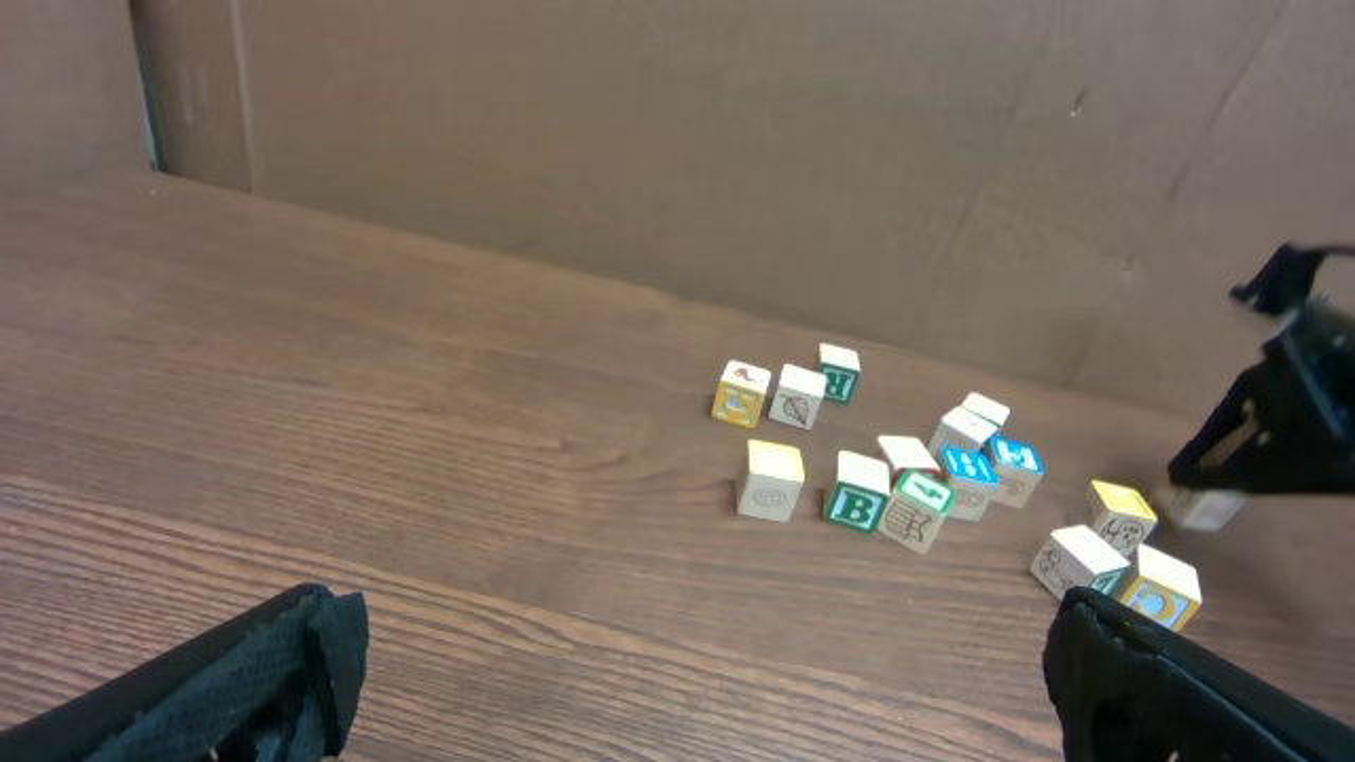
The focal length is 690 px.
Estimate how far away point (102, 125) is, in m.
0.61
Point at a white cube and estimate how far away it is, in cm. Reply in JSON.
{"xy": [1080, 561], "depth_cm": 36.0}
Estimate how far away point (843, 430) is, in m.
0.48
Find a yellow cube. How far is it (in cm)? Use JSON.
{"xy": [1159, 585], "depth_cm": 35.5}
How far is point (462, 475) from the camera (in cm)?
36.2
